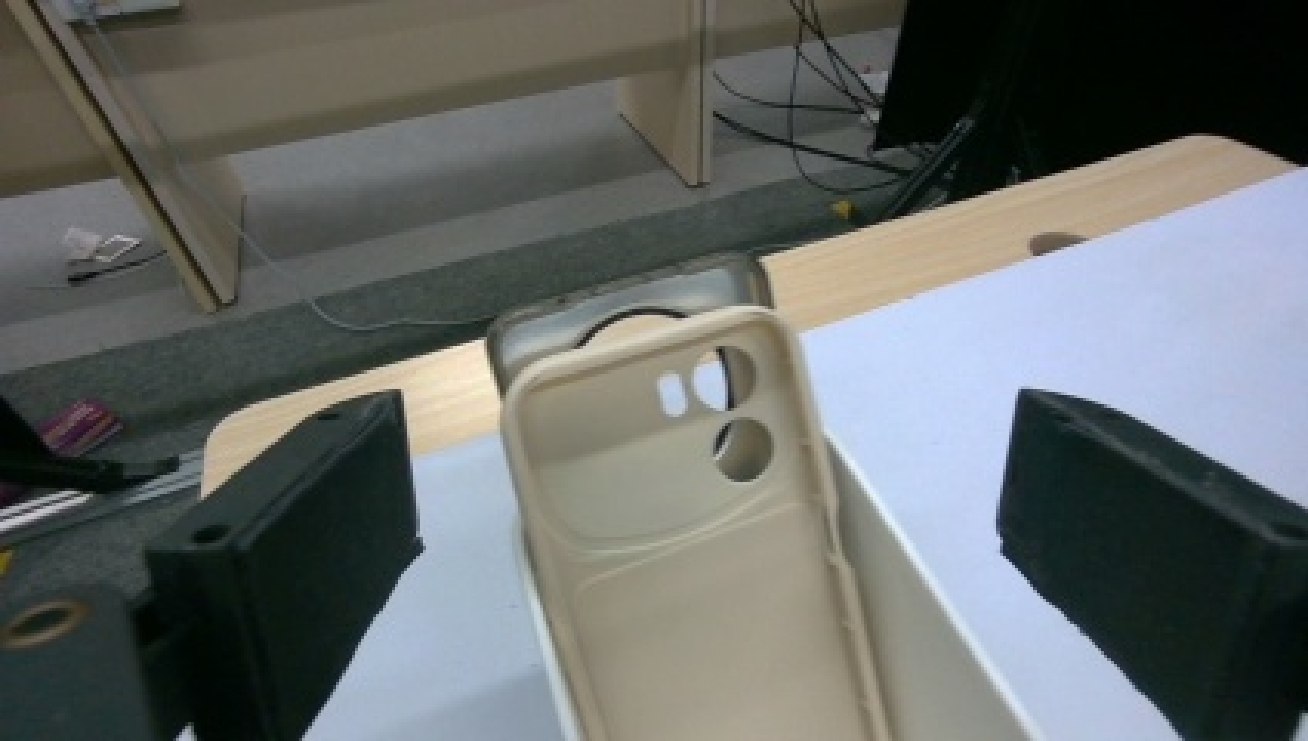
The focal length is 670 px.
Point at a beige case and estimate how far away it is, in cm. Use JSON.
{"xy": [670, 467], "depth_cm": 18.2}
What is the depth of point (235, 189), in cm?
181.8
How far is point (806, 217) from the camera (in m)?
1.690
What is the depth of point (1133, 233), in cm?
43.5
